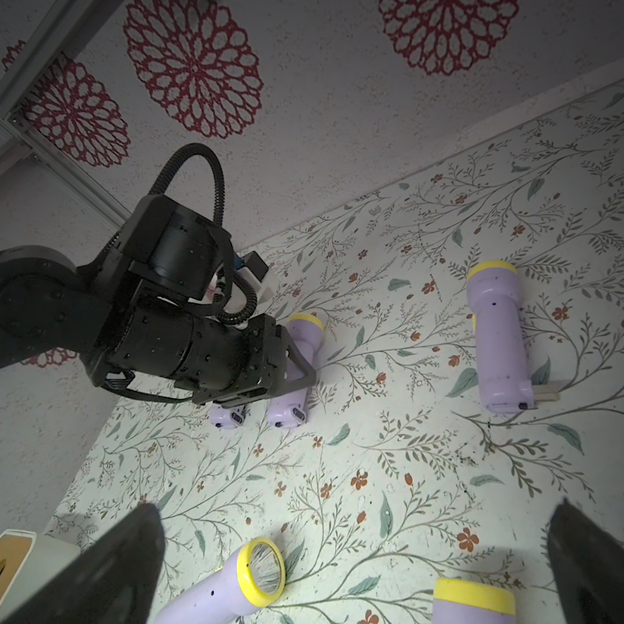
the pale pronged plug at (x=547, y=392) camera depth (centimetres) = 29
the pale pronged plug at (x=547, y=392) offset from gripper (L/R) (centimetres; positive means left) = -14
